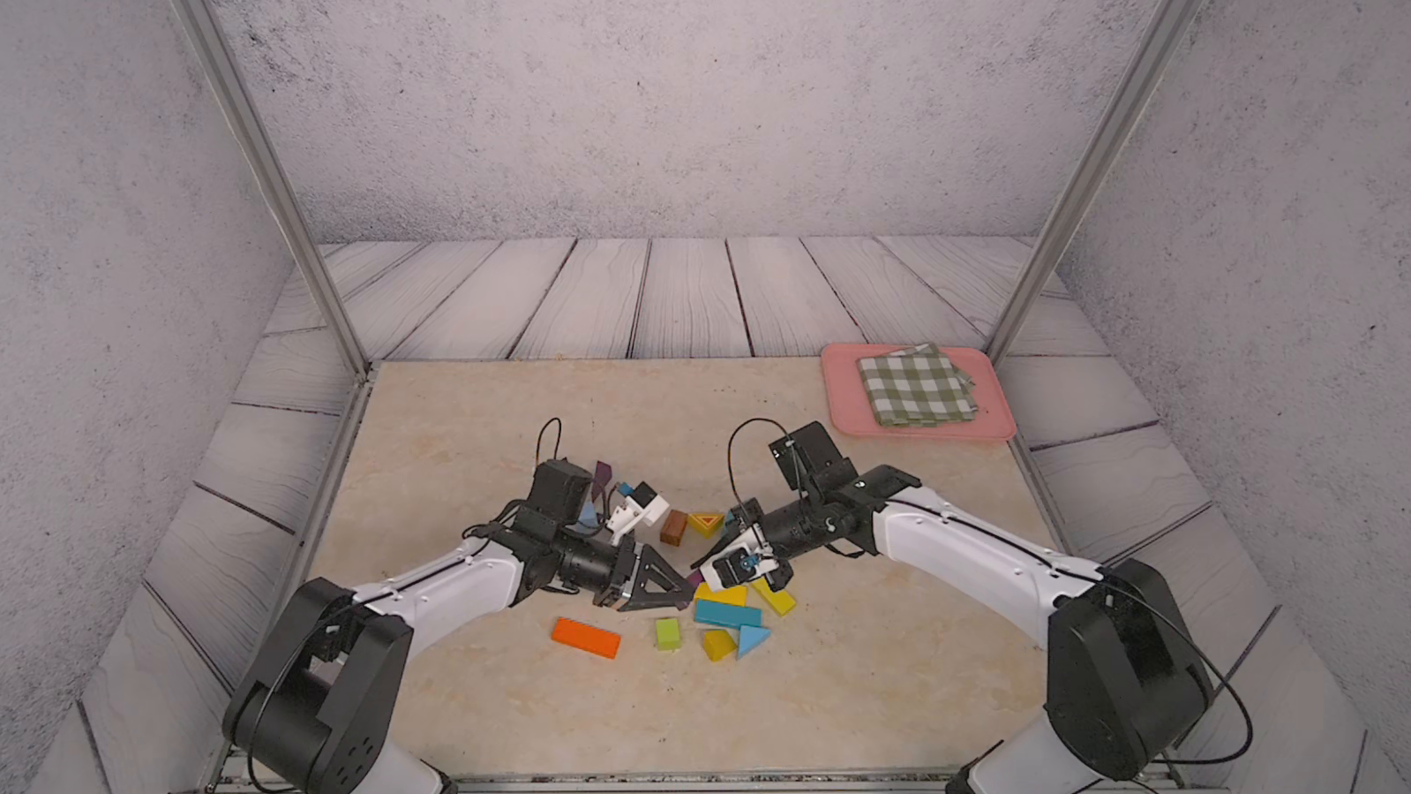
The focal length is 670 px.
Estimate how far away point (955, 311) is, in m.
1.20
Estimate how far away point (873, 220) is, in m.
1.05
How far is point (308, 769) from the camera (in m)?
0.43
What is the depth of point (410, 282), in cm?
114.3
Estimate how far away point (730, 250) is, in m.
1.10
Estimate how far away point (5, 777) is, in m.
0.58
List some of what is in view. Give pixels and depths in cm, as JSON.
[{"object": "yellow small cube block", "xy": [718, 645], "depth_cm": 87.4}, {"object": "green small cube block", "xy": [668, 632], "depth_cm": 88.0}, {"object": "brown small wooden block", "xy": [673, 530], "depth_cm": 99.5}, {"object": "orange long wooden block", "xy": [566, 632], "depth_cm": 91.5}, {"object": "pink tray", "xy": [845, 386], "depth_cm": 119.9}, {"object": "green checkered cloth", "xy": [913, 385], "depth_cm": 118.0}]
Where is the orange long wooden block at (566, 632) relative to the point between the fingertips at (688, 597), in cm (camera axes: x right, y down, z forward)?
-15.7, 8.8, 14.3
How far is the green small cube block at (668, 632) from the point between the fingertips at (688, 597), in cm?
13.4
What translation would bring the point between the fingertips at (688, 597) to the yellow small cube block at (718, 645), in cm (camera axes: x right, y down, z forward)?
4.7, 9.1, 10.1
